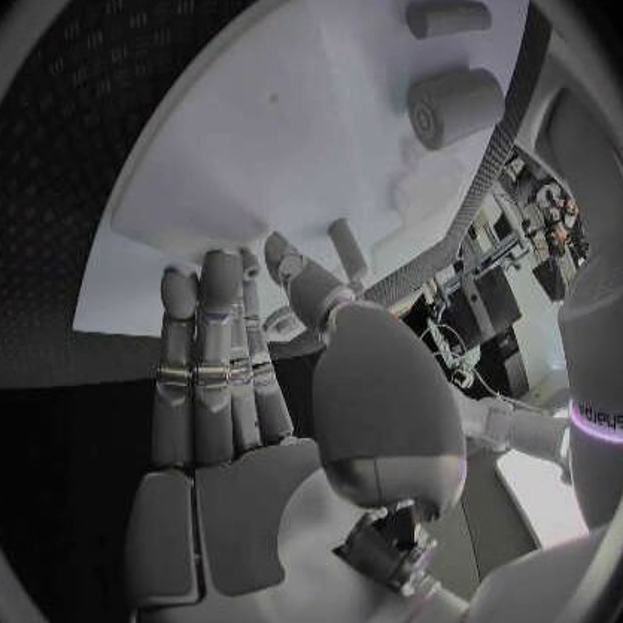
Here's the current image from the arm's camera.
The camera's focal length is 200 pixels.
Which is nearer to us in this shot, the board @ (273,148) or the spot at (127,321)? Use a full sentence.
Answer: Of the board @ (273,148) and the spot at (127,321), the shallower in depth is the board @ (273,148).
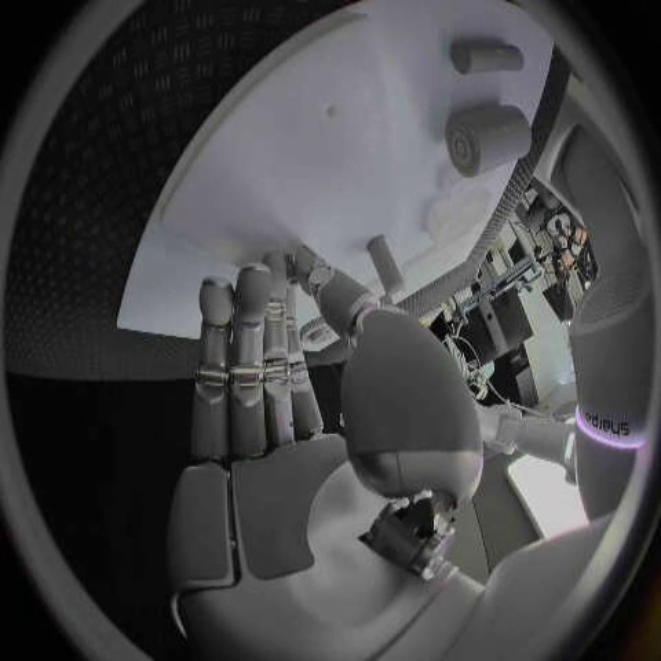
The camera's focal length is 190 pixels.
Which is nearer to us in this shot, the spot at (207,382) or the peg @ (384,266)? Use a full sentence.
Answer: Of the spot at (207,382) and the peg @ (384,266), the shallower in depth is the spot at (207,382).
